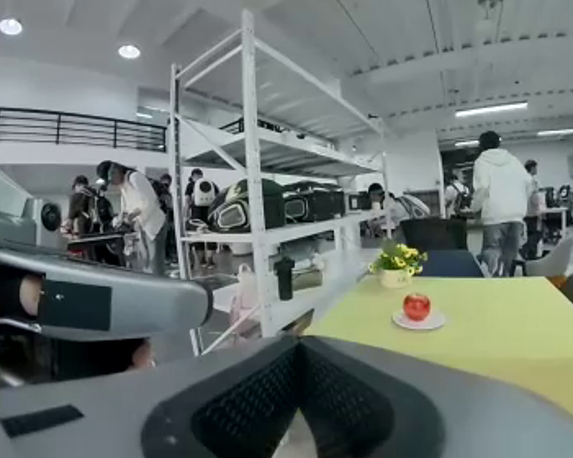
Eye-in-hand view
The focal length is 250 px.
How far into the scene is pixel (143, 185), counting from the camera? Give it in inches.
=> It's about 85.5 in away.
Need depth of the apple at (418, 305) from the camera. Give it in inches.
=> About 25.4 in.
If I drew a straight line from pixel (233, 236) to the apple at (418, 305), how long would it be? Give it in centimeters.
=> They're about 74.5 cm apart.
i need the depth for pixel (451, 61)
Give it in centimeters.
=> I'd say 230.4 cm.
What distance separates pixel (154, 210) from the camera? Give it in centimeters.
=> Roughly 220.3 cm from the viewpoint.
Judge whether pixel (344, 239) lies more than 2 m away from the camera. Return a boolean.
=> True
